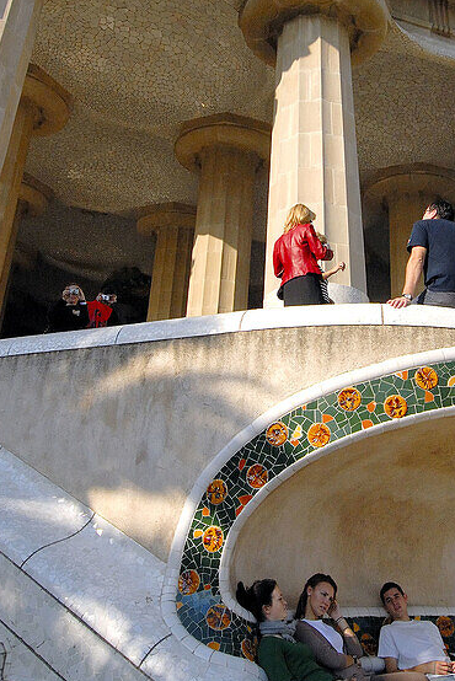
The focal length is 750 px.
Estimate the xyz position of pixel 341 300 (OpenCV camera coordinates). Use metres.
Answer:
(1.31, -0.46, 8.58)

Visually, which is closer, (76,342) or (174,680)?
(174,680)

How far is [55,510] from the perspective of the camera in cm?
522

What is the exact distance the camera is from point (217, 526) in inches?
189

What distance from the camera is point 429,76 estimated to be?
13001 mm

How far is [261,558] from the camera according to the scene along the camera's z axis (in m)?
5.27

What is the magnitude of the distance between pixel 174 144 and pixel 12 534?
12.0m

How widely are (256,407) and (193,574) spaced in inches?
41.4

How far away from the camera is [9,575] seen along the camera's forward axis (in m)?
4.75

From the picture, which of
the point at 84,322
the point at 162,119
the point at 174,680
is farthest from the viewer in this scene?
the point at 162,119

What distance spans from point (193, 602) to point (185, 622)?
119mm

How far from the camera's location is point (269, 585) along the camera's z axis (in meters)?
4.92

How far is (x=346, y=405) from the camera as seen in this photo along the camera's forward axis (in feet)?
16.3

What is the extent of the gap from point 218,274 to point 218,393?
866 cm

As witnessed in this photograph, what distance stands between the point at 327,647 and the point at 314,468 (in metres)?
1.04

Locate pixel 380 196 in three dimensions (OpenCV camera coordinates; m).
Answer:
(3.40, -3.20, 16.27)

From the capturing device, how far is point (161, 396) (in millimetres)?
5226

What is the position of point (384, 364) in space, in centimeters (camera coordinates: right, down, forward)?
(105, 16, 503)

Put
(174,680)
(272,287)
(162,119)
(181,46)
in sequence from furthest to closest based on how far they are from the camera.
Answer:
(162,119)
(181,46)
(272,287)
(174,680)

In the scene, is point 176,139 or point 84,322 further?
point 176,139

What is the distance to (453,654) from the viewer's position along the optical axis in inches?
236

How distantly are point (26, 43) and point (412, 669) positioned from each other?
773 centimetres

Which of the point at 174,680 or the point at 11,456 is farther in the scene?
the point at 11,456
